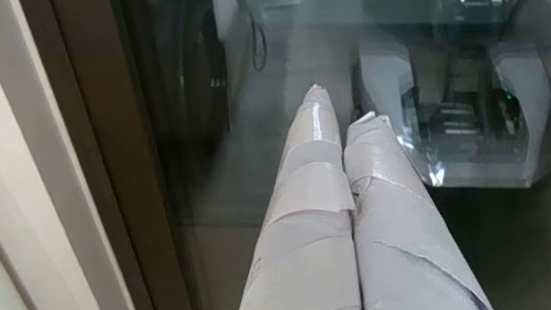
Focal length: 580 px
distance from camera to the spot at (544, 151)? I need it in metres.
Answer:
0.739 m.
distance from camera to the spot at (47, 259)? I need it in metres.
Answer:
0.763 m.
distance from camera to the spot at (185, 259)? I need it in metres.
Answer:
0.924 m.
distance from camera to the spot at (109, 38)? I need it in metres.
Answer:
0.634 m.
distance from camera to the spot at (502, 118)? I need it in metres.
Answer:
0.709 m.
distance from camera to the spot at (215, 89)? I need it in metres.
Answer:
0.712 m.
